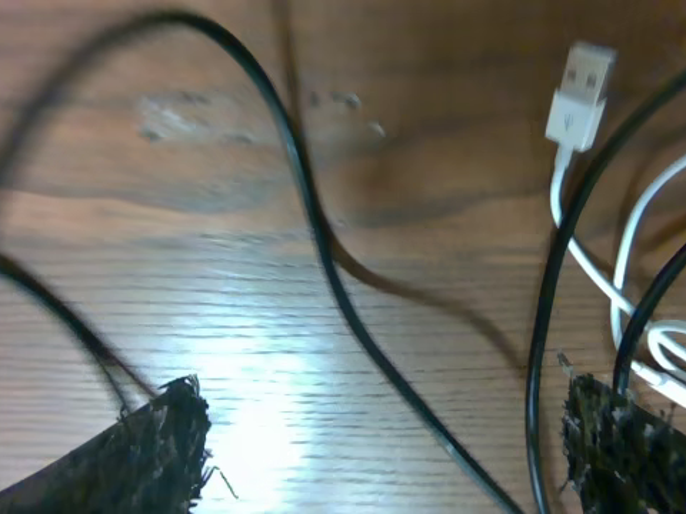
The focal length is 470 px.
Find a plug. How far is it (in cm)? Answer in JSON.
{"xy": [576, 107], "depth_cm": 12.9}
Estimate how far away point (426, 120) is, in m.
0.15
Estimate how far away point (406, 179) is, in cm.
15.6
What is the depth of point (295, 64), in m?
0.15
